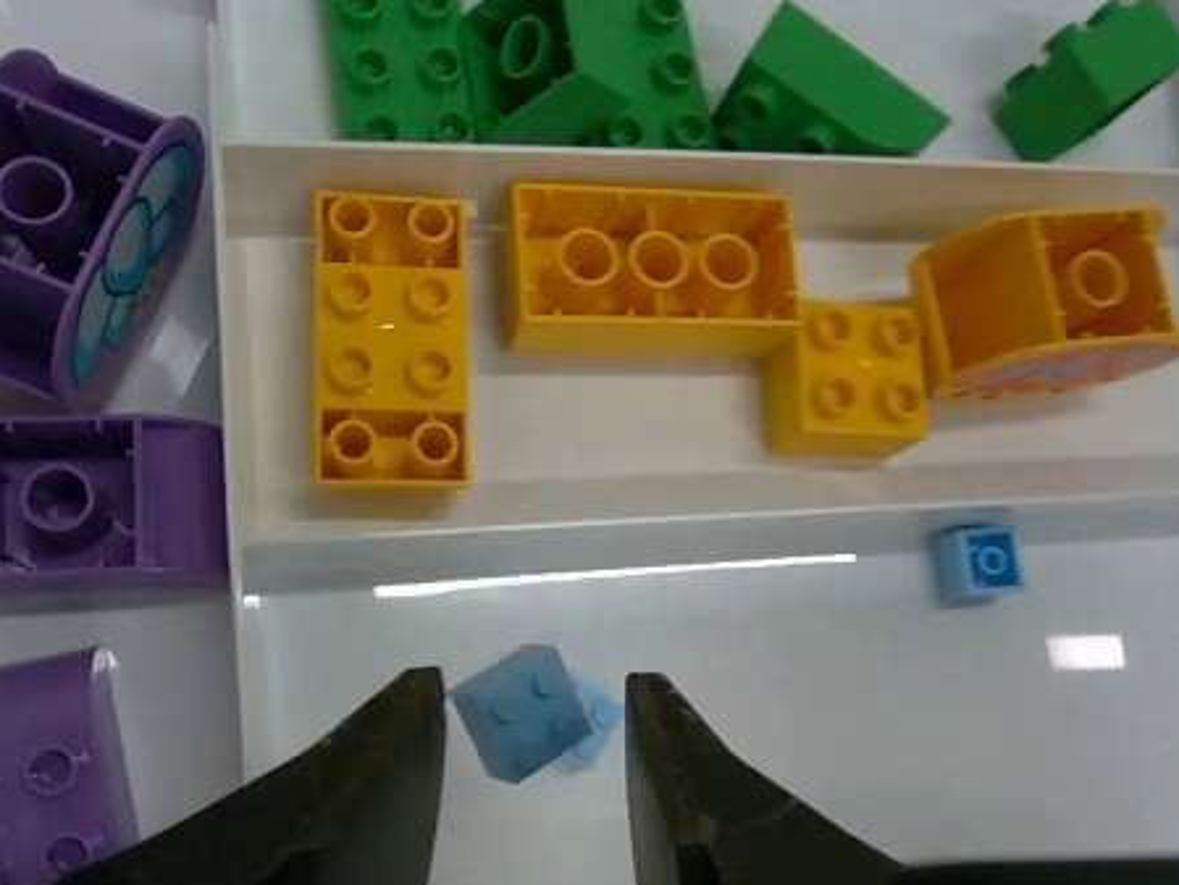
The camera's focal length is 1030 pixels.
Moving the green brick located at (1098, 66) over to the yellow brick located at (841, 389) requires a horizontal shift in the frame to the left.
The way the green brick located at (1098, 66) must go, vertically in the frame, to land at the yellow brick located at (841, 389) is down.
